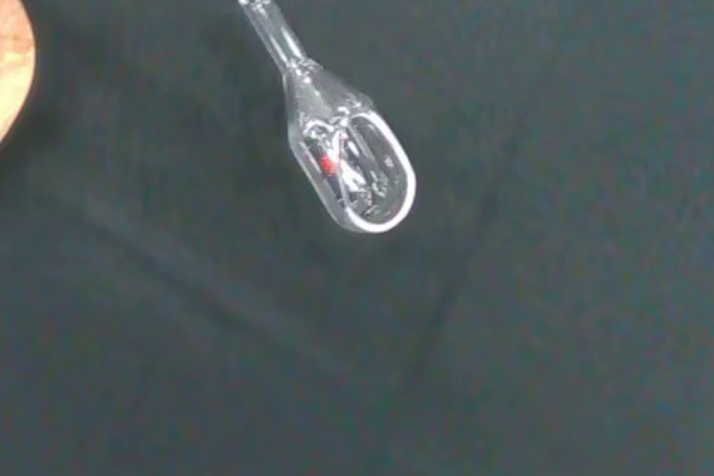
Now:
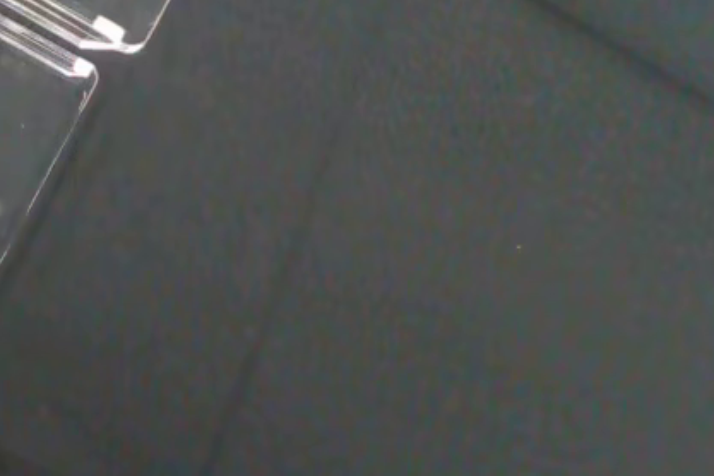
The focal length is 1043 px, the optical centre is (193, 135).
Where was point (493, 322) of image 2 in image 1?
out of view
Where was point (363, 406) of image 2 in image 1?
[657, 111]
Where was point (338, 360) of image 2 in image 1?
[637, 68]
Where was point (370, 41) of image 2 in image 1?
out of view
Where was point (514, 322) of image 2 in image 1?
out of view
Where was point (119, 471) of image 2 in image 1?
[448, 123]
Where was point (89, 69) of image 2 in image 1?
out of view
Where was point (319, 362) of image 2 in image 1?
[620, 67]
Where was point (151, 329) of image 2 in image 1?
[477, 13]
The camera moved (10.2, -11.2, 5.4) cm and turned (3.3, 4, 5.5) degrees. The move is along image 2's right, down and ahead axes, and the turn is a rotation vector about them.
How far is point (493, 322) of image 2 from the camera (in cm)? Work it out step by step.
Same point in image 1: out of view, so can't triangulate
Depth ≈ 46.1 cm
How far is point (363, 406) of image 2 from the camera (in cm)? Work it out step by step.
Same point in image 1: (657, 111)
Lens distortion: small
Without the rotation = (657, 111) rotated by (-3.3, -4, -5.5) degrees = (571, 131)
Parallax in y = 131 - 406 = -275 px
Pixels from centre = 131 - 135 = -4 px
Depth = (focal length * move down - pixels from centre * move ahead) / parallax = (1043 * (-11.2) - (-4) * 5.4) / (-275) = (-11681.6 - (-21.6)) / (-275) = -11660 / (-275) = 42.4 cm
